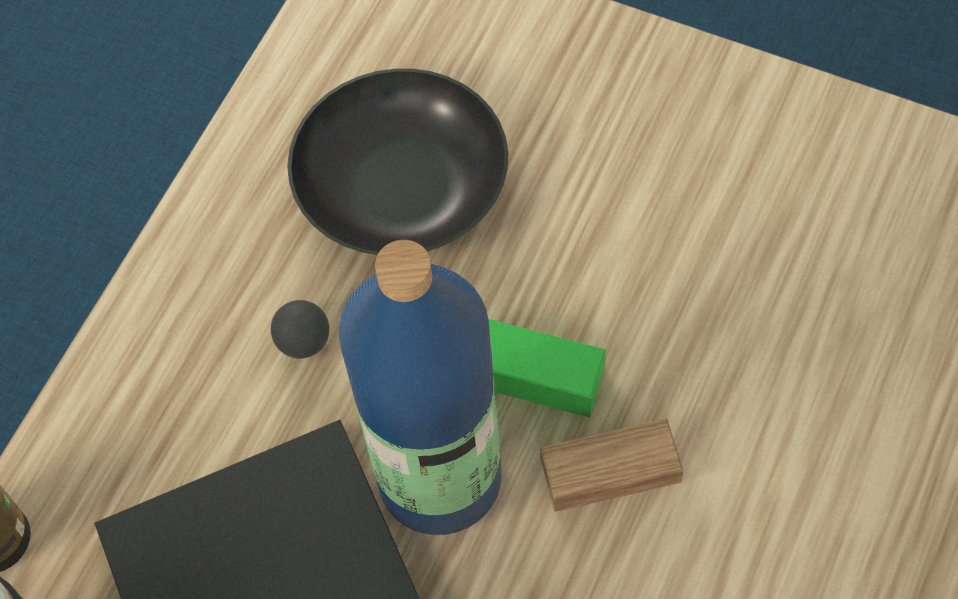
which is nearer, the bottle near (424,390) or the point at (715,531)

the bottle near (424,390)

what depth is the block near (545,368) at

116.8 cm

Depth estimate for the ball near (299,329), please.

118.5 cm

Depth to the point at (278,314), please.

119.5 cm

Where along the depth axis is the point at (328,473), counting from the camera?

115.4 cm

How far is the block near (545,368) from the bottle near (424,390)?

23.7 cm

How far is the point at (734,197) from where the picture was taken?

126.7 cm

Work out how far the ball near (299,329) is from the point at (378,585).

19.5 cm

